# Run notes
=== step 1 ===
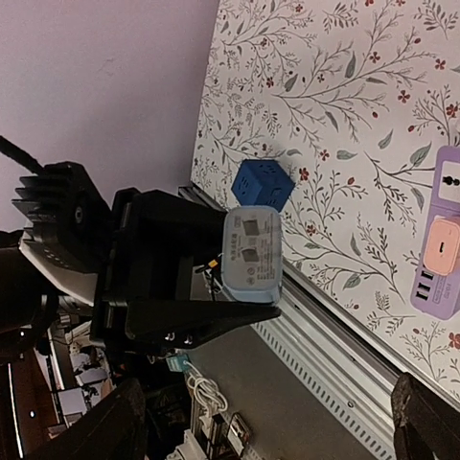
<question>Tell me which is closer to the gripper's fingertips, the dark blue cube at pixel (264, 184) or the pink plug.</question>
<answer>The pink plug</answer>
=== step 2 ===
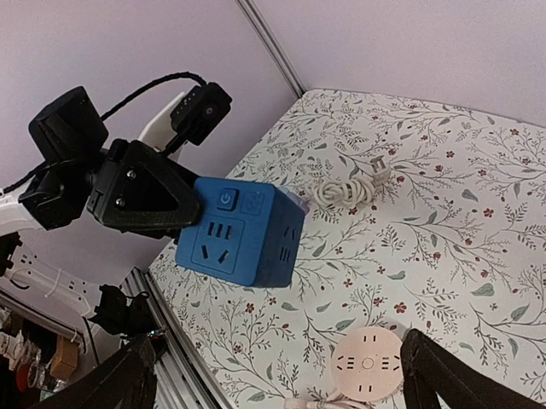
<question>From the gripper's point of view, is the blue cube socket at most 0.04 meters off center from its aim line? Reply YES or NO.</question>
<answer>YES</answer>
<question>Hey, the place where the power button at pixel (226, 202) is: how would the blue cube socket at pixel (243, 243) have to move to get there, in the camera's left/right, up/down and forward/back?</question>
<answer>0.011 meters left; 0.023 meters up; 0.008 meters forward</answer>
